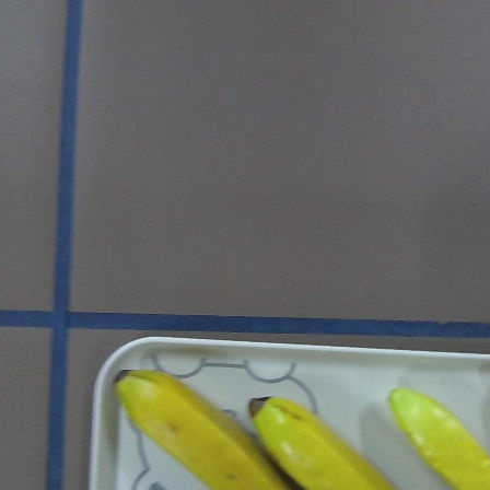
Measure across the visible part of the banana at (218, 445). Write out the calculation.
Actual size ≈ 3.4 cm
Edge pixels: (193, 473), (237, 425)
Size in the image = √((237 − 193)² + (473 − 425)²) = 65 px
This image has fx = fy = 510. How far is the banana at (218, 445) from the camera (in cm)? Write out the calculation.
Depth = focal length × actual size / size in the image = 510 × 3.4 / 65 = 26.7 cm
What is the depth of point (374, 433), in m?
0.311
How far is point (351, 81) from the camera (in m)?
0.335
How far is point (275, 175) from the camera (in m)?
0.326
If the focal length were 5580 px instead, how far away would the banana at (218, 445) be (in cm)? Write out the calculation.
Depth = focal length × actual size / size in the image = 5580 × 3.4 / 65 = 291.9 cm
